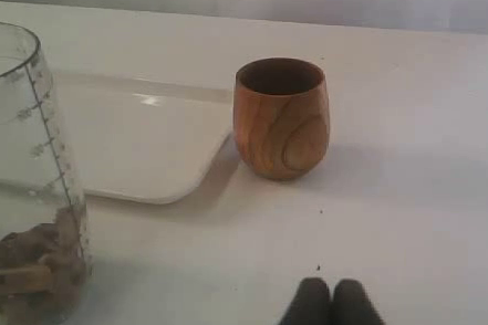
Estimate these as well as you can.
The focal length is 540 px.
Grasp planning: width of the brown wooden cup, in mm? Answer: 73
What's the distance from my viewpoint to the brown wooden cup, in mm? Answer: 382
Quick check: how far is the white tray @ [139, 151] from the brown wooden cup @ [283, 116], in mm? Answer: 144
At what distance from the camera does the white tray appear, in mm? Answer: 452
